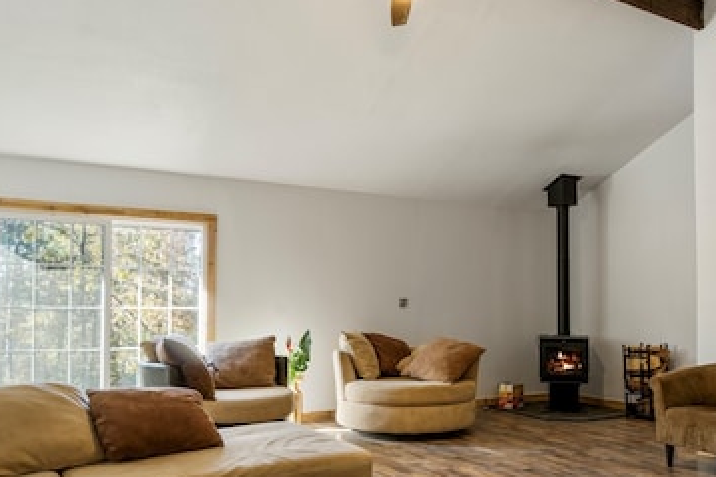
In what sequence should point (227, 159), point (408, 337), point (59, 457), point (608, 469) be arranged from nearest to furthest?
1. point (59, 457)
2. point (608, 469)
3. point (227, 159)
4. point (408, 337)

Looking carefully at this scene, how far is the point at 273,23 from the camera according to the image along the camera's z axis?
4.39m

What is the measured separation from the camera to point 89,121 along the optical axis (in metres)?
5.11

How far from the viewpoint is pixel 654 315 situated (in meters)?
6.59

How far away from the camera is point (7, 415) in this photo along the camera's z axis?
8.67 ft

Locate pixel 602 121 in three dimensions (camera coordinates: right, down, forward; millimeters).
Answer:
(2341, -1106, 6093)

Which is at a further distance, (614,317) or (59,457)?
(614,317)

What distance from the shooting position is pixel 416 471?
14.1ft

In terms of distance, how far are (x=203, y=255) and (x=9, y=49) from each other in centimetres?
239

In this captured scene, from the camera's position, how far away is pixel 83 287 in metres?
5.70

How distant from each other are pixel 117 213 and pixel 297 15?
2.58 metres

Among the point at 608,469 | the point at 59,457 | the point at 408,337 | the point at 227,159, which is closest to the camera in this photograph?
the point at 59,457

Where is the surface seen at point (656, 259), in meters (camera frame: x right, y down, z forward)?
(3.18, 0.23, 6.62)

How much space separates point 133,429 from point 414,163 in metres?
4.23

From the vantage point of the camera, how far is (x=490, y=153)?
6394 millimetres

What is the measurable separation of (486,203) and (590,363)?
7.39ft

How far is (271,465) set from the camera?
8.77ft

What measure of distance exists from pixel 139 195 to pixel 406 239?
280 centimetres

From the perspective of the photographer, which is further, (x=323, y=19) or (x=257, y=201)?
(x=257, y=201)

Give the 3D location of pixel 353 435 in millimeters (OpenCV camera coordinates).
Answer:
(-31, 1791, 5666)

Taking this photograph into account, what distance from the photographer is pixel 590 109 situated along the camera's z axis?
5.87 metres

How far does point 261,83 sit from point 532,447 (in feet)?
11.6

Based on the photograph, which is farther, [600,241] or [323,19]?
[600,241]
